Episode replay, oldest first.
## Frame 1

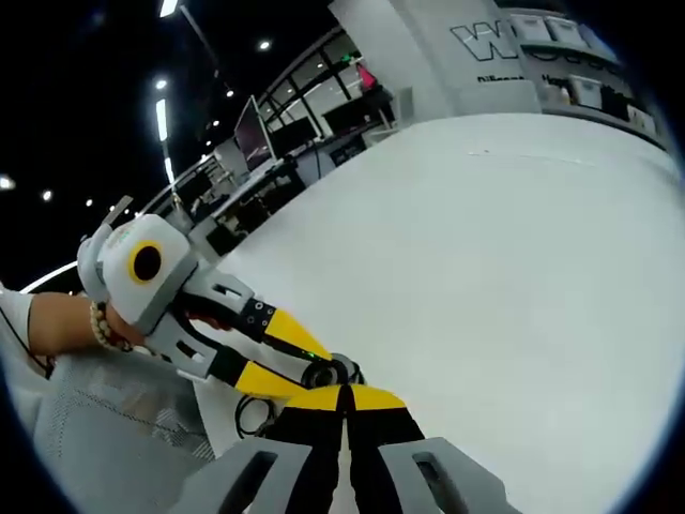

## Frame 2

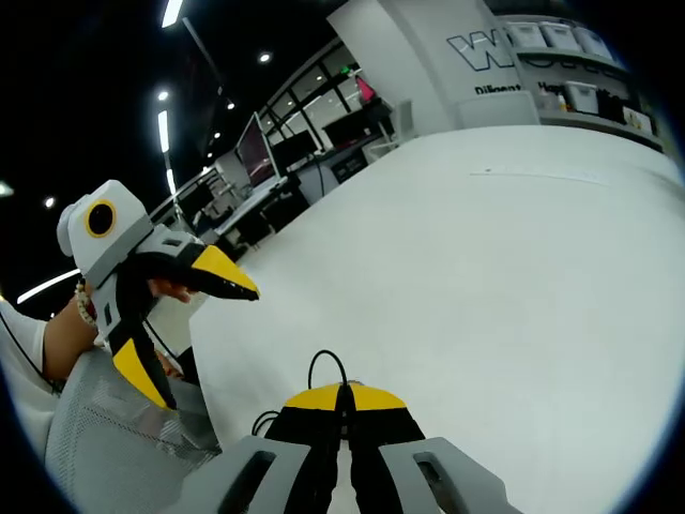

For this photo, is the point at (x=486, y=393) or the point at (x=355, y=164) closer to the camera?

The point at (x=486, y=393)

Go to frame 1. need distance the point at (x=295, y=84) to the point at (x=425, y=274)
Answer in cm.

376.9 cm

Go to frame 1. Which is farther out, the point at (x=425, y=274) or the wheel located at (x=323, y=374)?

The point at (x=425, y=274)

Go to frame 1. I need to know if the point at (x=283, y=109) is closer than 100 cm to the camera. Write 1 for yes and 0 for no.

0

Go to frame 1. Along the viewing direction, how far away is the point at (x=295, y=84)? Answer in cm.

252.5 cm

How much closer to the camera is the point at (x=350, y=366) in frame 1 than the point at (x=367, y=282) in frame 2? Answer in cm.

13.3 cm

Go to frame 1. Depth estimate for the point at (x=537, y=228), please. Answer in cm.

15.6 cm

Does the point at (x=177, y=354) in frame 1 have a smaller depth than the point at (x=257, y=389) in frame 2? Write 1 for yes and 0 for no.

1

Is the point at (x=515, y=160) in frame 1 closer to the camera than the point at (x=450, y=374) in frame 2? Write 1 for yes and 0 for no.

0

